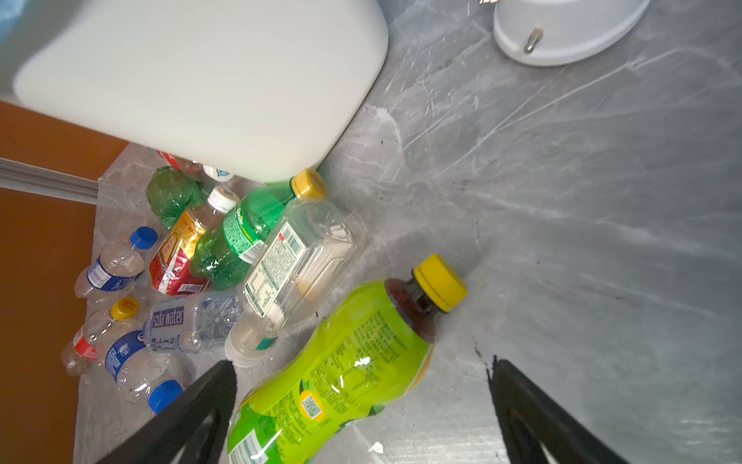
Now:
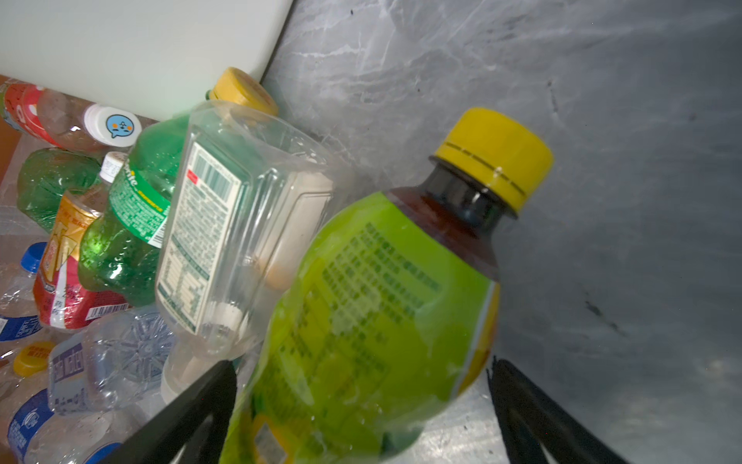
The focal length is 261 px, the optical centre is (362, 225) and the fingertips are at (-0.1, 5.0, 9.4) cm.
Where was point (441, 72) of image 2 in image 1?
[425, 196]
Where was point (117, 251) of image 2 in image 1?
[218, 257]
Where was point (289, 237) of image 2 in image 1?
[322, 277]
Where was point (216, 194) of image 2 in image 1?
[292, 250]
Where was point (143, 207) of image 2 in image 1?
[242, 237]
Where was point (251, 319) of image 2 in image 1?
[290, 316]
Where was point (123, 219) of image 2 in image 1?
[229, 240]
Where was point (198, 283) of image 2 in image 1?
[271, 290]
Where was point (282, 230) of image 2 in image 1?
[320, 273]
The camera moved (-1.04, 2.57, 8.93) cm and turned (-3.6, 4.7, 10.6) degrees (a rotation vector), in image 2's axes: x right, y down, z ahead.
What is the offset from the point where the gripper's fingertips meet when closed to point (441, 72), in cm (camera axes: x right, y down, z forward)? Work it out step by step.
Same point in image 1: (425, 196)
Lens distortion: small
Without the rotation = (425, 196) rotated by (3.6, -4.7, -10.6) degrees = (396, 171)
Disparity in y = 171 - 72 = 99 px
Pixels from centre = 171 - 225 = -54 px
Depth = (focal length × move down - pixels from centre × move ahead) / disparity = (261 × 2.57 - (-54) × 8.93) / 99 = (670.77 - (-482.22)) / 99 = 1152.99 / 99 = 11.6 cm
Right of the camera ≈ 3.5 cm
Down from the camera ≈ -6.4 cm
Offset = (right, down, depth) - fingertips = (3.5, -6.4, 11.6) - (-0.1, 5.0, 9.4) = (3.6, -11.4, 2.2) cm
Between the fingers? no
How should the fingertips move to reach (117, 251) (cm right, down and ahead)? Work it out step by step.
Same point in image 1: (218, 257)
Lens distortion: small
Without the rotation = (218, 257) rotated by (3.6, -4.7, -10.6) degrees = (198, 271)
Disparity in x = 198 - 117 = 81 px
Pixels from centre = 198 - 362 = -164 px
Depth = (focal length × move right - pixels from centre × move ahead) / disparity = (261 × (-1.04) - (-164) × 8.93) / 81 = (-271.44 - (-1464.52)) / 81 = 1193.08 / 81 = 14.7 cm
Right of the camera = (x - centre x) × depth / focal length = (117 - 362) × 14.7 / 261 = -13.8 cm
Down from the camera = (y - centre y) × depth / focal length = (251 - 225) × 14.7 / 261 = 1.5 cm
Offset = (right, down, depth) - fingertips = (-13.8, 1.5, 14.7) - (-0.1, 5.0, 9.4) = (-13.7, -3.5, 5.3) cm
Between the fingers? no
